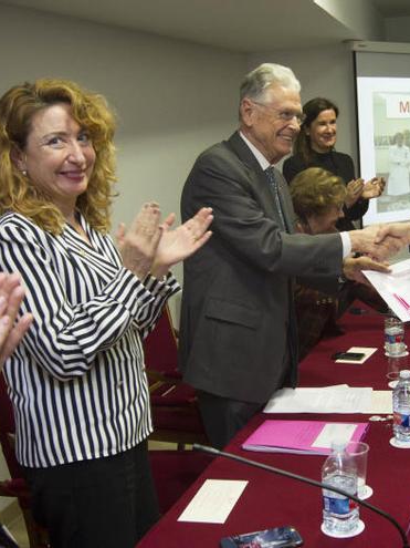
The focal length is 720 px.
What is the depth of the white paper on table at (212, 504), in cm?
157.2
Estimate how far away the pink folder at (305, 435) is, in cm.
189.6
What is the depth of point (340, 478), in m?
1.418
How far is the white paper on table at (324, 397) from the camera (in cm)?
218.8
